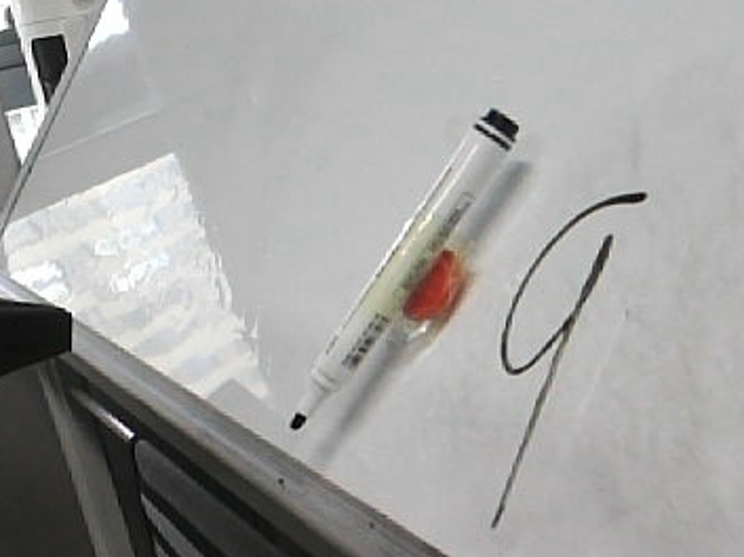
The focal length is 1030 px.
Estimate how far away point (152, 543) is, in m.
0.780
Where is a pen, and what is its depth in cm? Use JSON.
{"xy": [479, 157], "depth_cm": 37.6}
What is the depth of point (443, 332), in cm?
38.0
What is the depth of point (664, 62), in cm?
34.0
